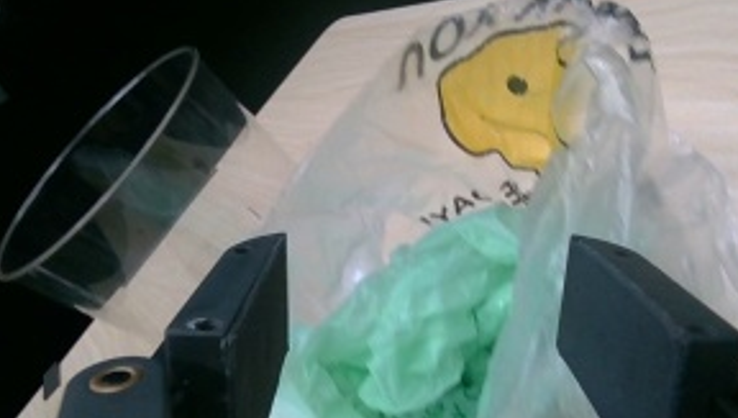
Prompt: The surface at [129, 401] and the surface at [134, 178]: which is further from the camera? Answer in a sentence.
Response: Comparing the surface at [134, 178] and the surface at [129, 401], the more distant object is the surface at [134, 178].

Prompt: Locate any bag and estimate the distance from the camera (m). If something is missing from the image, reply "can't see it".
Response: [431, 311], 0.20m

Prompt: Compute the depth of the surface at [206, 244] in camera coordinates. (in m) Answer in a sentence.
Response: The surface at [206, 244] lies at roughly 0.29m from the camera.

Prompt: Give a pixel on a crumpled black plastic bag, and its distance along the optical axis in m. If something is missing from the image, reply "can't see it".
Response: can't see it

